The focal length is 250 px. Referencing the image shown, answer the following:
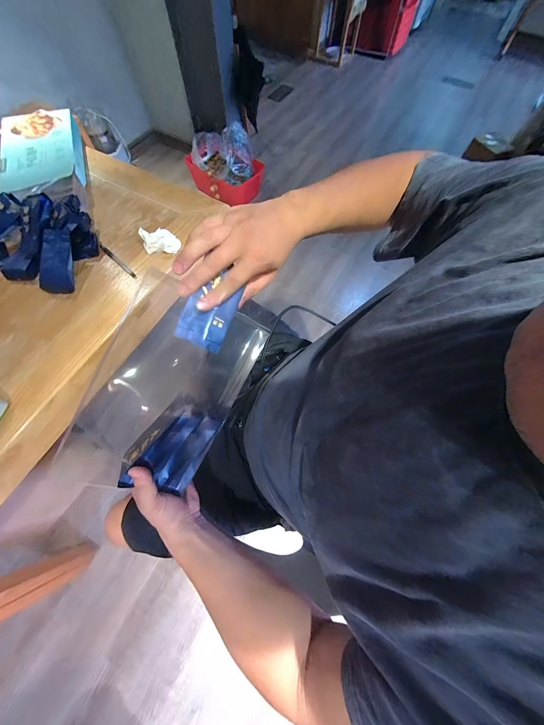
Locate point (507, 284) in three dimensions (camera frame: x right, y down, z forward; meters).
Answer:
(0.172, -0.057, 0.181)

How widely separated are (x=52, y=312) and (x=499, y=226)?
73.1 cm

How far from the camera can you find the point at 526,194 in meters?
0.202

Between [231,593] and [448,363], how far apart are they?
35.7 centimetres

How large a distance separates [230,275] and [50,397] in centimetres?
44.9

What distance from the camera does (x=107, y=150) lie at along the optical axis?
1707 millimetres

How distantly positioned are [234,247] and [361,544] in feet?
0.979

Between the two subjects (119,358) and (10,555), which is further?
(10,555)

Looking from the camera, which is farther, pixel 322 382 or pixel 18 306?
pixel 18 306

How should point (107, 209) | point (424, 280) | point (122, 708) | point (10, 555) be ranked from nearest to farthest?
point (424, 280), point (107, 209), point (122, 708), point (10, 555)

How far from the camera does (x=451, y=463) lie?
6.03 inches

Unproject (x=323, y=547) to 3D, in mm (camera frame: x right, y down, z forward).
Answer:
(48, 172, 230)

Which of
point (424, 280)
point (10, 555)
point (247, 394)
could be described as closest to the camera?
point (424, 280)

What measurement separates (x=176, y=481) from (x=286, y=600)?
0.670 feet

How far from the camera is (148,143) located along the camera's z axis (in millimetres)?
2085

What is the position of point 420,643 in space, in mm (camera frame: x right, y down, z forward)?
(88, 166, 147)

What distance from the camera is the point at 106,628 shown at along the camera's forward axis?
0.841 metres

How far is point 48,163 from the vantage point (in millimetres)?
648

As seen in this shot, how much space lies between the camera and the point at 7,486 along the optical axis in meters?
0.473

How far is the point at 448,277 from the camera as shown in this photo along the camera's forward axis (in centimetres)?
22.6

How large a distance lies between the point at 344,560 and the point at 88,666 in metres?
1.227

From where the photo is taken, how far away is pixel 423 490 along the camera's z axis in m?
0.163

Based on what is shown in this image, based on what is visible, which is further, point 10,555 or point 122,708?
point 10,555
